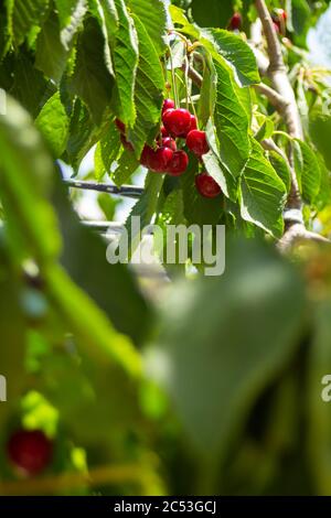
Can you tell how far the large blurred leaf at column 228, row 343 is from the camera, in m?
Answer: The depth is 0.634 m.
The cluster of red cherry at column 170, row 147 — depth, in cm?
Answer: The depth is 140.2 cm.
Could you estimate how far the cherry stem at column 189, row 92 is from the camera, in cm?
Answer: Close to 143.7 cm.
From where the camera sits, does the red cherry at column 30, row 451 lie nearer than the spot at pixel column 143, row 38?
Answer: yes
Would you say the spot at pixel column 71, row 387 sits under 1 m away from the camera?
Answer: yes
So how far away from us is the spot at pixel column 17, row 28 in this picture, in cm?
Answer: The camera is 110.0 cm from the spot at pixel column 17, row 28.
